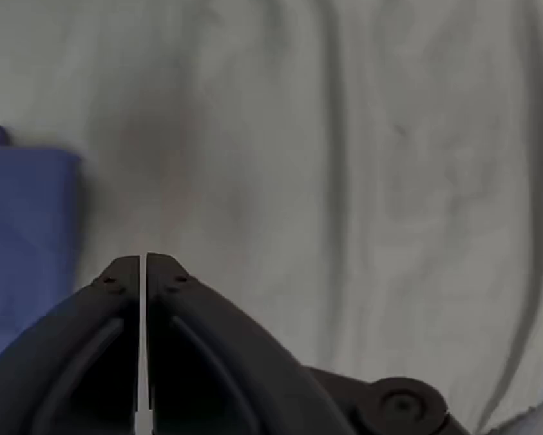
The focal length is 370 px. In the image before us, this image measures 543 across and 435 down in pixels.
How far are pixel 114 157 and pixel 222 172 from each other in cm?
7.1

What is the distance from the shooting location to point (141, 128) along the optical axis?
21.6 centimetres

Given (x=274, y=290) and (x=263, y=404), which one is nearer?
(x=263, y=404)

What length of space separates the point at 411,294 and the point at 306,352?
0.060 m

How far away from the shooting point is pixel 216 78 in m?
0.220

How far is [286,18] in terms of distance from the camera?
0.226 metres

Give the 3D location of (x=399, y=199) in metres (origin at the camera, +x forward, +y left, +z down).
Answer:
(0.201, -0.071, -0.006)

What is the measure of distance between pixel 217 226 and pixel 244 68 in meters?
0.101

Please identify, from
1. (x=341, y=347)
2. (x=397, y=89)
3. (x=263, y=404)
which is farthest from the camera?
(x=397, y=89)

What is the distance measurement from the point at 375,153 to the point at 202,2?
0.163m

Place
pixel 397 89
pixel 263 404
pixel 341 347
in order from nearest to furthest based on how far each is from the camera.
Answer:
pixel 263 404 < pixel 341 347 < pixel 397 89

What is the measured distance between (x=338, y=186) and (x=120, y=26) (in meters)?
0.198

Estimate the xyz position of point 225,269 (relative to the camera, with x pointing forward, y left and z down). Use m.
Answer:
(0.198, 0.023, 0.028)

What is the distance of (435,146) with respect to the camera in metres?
0.205

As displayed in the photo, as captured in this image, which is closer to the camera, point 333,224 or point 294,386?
point 294,386

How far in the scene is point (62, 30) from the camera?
0.238 metres

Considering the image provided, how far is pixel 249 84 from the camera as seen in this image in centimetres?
21.8

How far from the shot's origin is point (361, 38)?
0.220m

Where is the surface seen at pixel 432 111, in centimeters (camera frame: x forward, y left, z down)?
(20.9, -10.1, -5.5)

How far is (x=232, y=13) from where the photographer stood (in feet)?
0.754

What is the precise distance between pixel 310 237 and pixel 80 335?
146 millimetres

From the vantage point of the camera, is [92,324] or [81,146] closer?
[92,324]

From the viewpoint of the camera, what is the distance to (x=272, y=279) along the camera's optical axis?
7.73 inches
